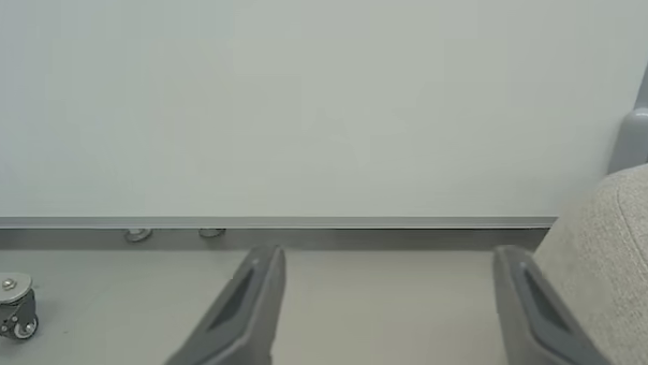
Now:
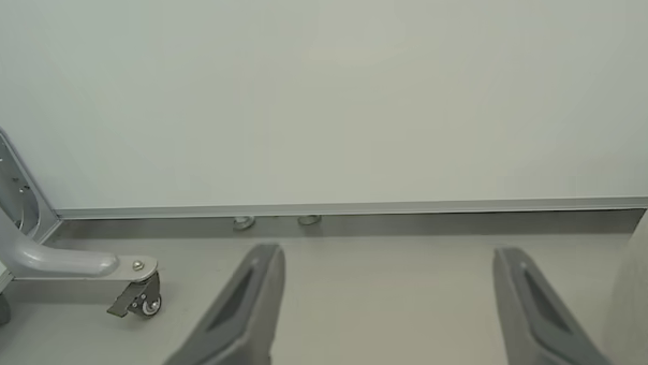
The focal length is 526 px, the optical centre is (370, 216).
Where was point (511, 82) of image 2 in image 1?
[417, 98]
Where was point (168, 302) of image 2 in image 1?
[46, 324]
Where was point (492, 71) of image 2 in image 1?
[399, 86]
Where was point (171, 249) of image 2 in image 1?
[54, 264]
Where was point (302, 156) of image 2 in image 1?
[199, 166]
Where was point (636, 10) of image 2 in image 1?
[542, 31]
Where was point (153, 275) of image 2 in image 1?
[27, 294]
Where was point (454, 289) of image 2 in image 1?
[360, 308]
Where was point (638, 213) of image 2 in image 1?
[540, 235]
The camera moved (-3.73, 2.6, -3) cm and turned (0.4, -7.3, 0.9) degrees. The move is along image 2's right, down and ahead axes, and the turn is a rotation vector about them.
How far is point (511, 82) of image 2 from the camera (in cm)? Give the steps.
Match in image 1: (417, 98)
Lens distortion: small
Without the rotation = (417, 98) rotated by (-0.4, 7.3, -0.9) degrees = (484, 98)
Disparity in x = 484 - 511 = -27 px
Pixels from centre = 484 - 370 = 114 px
Depth = (focal length × move right - pixels from centre × move ahead) / disparity = (526 × (-3.73) - 114 × (-3)) / (-27) = (-1961.98 - (-342)) / (-27) = -1619.98 / (-27) = 60.0 cm
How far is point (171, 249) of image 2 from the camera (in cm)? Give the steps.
Match in image 1: (54, 264)
Lens distortion: small
Without the rotation = (54, 264) rotated by (-0.4, 7.3, -0.9) degrees = (140, 269)
Disparity in x = 140 - 171 = -31 px
Pixels from centre = 140 - 370 = -230 px
Depth = (focal length × move right - pixels from centre × move ahead) / disparity = (526 × (-3.73) - (-230) × (-3)) / (-31) = (-1961.98 - 690) / (-31) = -2651.98 / (-31) = 85.5 cm
